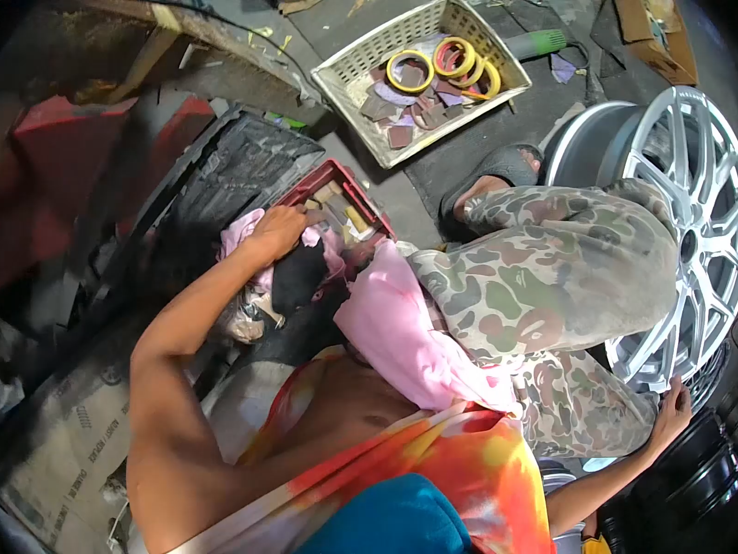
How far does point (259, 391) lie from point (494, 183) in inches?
22.99

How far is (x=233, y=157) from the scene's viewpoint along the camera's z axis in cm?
32.6

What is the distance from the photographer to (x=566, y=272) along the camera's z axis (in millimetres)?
197

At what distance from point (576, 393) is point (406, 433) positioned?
1.138 feet

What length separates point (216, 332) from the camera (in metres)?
0.52

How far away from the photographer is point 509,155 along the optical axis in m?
0.50

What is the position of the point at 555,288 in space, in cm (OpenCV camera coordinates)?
(15.8, 0.8, 20.2)

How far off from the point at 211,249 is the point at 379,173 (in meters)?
0.41

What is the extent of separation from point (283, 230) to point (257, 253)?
0.06 m

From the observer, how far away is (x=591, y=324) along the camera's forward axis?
0.18 m

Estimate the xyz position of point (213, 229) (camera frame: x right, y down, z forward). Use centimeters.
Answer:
(-29.5, -9.4, 47.8)

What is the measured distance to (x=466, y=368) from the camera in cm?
26.7

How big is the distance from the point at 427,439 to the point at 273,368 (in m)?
0.32

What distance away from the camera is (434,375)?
9.81 inches

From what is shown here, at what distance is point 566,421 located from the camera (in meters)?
0.32

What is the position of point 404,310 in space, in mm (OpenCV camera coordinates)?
(35, 33, 280)

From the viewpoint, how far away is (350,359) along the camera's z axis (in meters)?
0.37
